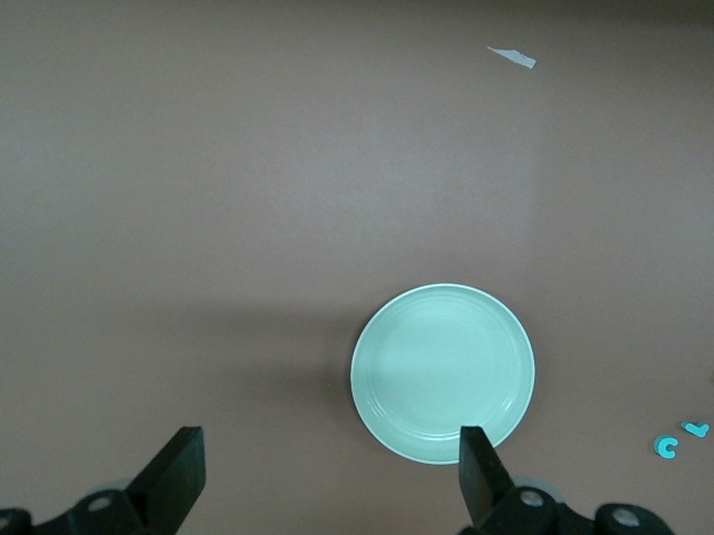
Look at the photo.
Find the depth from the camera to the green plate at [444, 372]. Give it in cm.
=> 48.0
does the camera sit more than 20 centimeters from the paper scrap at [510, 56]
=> yes
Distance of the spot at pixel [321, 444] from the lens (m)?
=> 0.488
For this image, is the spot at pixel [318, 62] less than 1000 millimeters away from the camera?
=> yes
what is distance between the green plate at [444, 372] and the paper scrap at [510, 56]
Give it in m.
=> 0.354
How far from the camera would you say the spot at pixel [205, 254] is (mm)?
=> 472
